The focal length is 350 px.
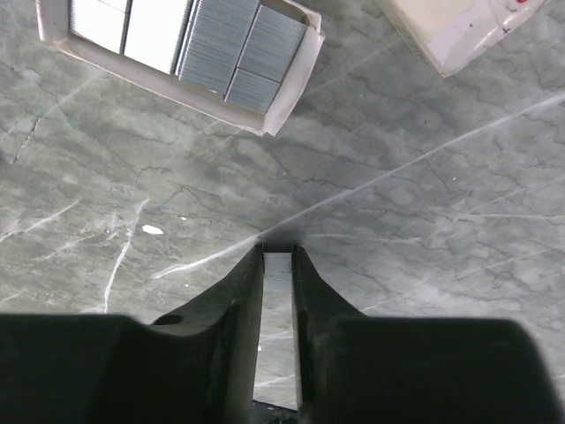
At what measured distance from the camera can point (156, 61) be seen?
0.088 meters

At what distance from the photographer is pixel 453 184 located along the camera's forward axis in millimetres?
125

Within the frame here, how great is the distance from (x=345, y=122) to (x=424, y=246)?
70 mm

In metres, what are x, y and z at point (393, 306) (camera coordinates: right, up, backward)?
(0.053, -0.049, -0.178)

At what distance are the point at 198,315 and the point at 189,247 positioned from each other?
0.075m

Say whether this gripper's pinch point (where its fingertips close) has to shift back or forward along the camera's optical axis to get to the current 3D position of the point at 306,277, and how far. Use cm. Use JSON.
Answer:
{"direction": "back", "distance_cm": 4.4}

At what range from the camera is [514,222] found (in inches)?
5.41

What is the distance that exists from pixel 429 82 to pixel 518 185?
5.7 centimetres

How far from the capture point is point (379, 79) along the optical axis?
99 millimetres

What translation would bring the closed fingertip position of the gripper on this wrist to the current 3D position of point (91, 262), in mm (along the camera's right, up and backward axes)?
(-83, -5, -5)

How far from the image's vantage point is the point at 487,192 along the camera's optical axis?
0.127m

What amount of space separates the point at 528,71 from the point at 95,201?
0.149 metres

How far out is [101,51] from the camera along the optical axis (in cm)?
8.6

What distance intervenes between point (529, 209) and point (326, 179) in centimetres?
8.1

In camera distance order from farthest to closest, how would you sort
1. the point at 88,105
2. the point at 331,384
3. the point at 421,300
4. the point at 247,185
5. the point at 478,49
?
1. the point at 421,300
2. the point at 247,185
3. the point at 88,105
4. the point at 478,49
5. the point at 331,384

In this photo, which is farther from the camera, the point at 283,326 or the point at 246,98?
the point at 283,326

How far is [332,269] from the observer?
0.157 m

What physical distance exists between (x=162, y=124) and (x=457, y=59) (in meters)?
0.084

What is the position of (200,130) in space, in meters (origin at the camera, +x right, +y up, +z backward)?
(-0.028, 0.025, -0.110)

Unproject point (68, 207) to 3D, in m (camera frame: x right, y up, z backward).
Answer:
(-0.085, 0.001, -0.132)

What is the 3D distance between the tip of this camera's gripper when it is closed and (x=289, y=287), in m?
0.025

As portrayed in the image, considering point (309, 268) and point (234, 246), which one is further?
point (234, 246)

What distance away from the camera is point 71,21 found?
8.1cm

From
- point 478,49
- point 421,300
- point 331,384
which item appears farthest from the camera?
point 421,300

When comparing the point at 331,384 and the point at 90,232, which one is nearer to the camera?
the point at 331,384

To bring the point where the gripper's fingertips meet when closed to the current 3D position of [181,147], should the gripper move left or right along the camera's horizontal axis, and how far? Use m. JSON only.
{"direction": "left", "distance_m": 0.030}

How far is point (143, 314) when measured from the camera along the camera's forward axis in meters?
0.184
